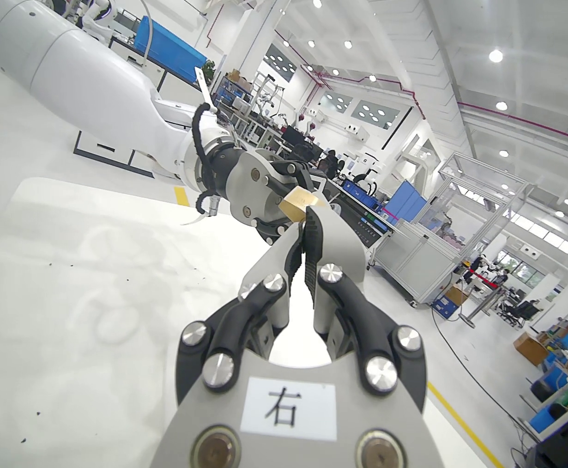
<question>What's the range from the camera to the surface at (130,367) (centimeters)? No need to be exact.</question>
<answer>22</answer>
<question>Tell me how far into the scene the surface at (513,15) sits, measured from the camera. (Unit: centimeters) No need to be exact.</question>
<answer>211</answer>
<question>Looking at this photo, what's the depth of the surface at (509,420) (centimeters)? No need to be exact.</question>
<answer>166</answer>
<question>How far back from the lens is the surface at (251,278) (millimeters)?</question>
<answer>92</answer>
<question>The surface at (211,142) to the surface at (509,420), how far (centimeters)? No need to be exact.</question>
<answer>299</answer>
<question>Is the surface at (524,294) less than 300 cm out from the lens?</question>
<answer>No.</answer>
